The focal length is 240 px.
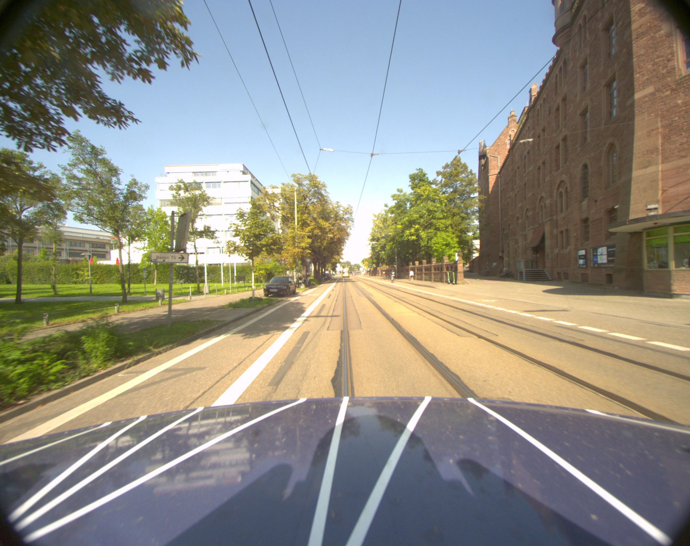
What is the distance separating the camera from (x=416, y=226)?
35.8 m

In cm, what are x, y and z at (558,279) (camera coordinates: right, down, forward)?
(1942, 38, 2214)

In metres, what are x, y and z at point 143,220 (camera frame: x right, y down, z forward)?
(-17.97, -4.84, 21.48)

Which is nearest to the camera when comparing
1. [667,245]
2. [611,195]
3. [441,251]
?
[667,245]

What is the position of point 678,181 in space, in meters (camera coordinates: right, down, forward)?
(15.23, -4.32, 11.10)

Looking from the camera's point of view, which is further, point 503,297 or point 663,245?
point 503,297

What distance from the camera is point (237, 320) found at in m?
9.27

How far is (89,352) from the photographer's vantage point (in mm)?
4087

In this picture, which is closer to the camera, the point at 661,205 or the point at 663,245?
the point at 663,245

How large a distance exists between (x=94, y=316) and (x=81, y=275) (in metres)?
44.2

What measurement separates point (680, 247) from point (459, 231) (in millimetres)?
32428

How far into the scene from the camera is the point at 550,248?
23017 mm

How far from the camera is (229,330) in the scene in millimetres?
7938

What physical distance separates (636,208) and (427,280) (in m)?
20.7

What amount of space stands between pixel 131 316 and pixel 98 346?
776 centimetres

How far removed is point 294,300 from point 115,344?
447 inches

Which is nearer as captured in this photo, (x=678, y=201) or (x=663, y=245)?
(x=663, y=245)

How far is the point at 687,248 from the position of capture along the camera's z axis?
10603mm

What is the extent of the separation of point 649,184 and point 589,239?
17.8 feet

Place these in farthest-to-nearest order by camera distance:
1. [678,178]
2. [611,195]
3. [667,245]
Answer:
[611,195], [678,178], [667,245]

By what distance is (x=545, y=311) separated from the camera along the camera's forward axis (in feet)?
30.8

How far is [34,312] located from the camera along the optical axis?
36.4 feet

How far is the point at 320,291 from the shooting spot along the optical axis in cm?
2220
